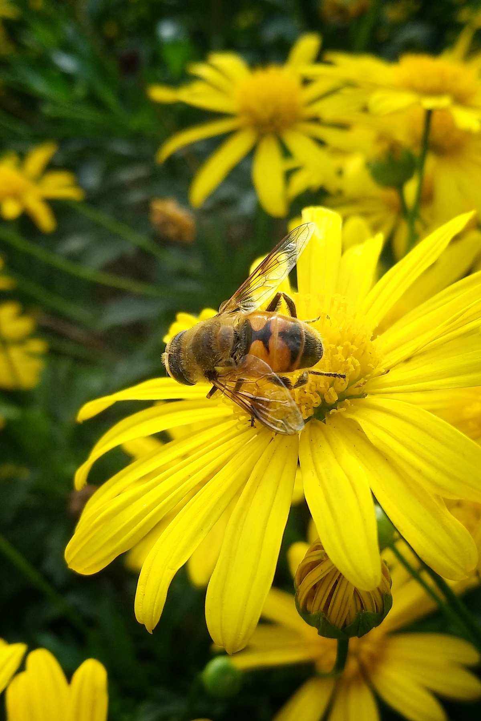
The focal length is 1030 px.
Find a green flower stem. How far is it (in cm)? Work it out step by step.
Location: (420, 179)
Endpoints: (409, 249), (429, 109)
Size in the image = √((429 - 409)² + (249 - 109)²) = 141 px
Physical size ≈ 1.9 cm
Distance from the camera = focal length · physical size / size in the image = 1030 · 1.9 / 141 = 13.9 cm
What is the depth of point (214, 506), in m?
0.104
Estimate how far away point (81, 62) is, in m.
0.223
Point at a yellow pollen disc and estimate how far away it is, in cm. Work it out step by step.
Location: (337, 357)
Endpoints: (322, 419), (342, 298)
Size in the image = √((342 - 322)² + (419 - 298)²) = 123 px
Physical size ≈ 1.4 cm
Distance from the camera = focal length · physical size / size in the image = 1030 · 1.4 / 123 = 11.7 cm
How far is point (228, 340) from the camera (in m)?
0.116
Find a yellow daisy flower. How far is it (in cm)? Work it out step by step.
Location: (251, 119)
Endpoints: (160, 162), (319, 47)
Size in the image = √((319 - 160)² + (162 - 47)²) = 196 px
Physical size ≈ 3.3 cm
Distance from the camera = focal length · physical size / size in the image = 1030 · 3.3 / 196 = 17.3 cm
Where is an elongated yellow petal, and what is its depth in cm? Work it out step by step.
Location: (251, 548)
Endpoints: (221, 645), (285, 438)
Size in the image = √((285 - 221)² + (645 - 438)²) = 217 px
Physical size ≈ 2.1 cm
Distance from the camera = focal length · physical size / size in the image = 1030 · 2.1 / 217 = 10.0 cm
